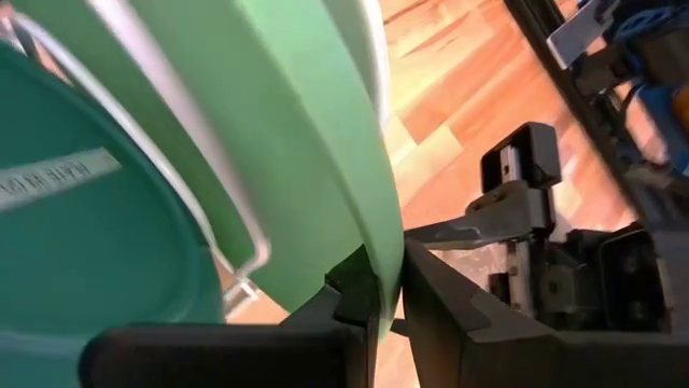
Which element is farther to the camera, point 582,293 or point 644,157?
point 644,157

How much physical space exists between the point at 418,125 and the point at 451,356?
351 millimetres

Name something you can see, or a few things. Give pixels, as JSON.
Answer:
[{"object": "pale green plate", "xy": [301, 140]}, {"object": "teal plate", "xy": [87, 225]}]

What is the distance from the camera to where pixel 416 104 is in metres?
0.393

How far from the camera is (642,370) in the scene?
0.112 ft

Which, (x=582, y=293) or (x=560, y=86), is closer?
(x=582, y=293)

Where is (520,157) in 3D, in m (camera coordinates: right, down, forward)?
(0.107, -0.025, 0.215)

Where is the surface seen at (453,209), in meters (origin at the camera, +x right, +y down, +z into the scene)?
(0.119, 0.014, 0.391)

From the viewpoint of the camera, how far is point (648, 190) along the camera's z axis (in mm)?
549

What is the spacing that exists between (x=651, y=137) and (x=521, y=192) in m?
0.614

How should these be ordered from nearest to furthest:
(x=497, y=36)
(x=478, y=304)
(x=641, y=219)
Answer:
(x=478, y=304)
(x=497, y=36)
(x=641, y=219)

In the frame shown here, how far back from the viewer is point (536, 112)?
0.487 m

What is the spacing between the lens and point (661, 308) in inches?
5.89

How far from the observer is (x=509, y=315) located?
2.41 inches

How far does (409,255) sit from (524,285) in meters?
0.136

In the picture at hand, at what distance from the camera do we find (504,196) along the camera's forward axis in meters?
0.201

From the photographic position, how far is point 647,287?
0.518 feet

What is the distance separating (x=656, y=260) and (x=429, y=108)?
0.283 m
